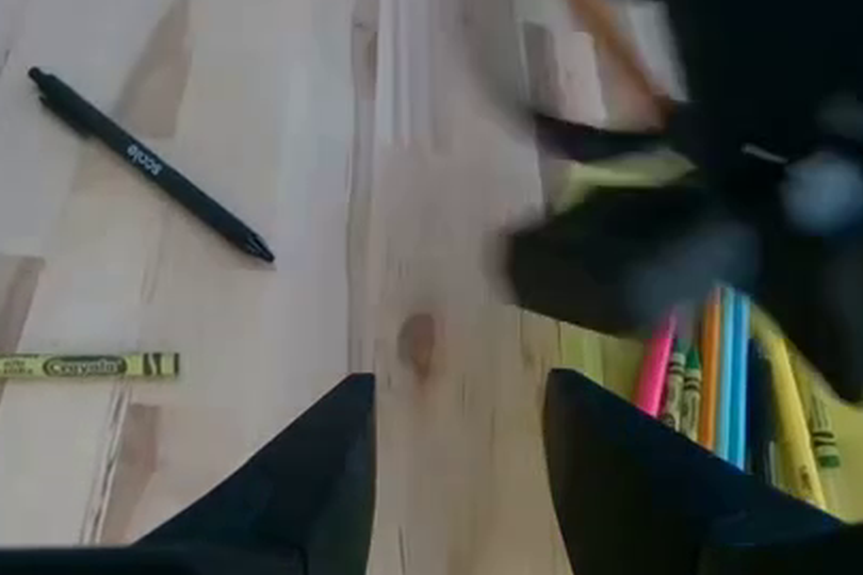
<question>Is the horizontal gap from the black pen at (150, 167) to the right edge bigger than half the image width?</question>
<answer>yes</answer>
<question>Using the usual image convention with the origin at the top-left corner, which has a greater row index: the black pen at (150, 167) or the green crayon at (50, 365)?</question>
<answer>the green crayon</answer>
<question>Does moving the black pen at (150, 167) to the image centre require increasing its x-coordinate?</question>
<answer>yes</answer>
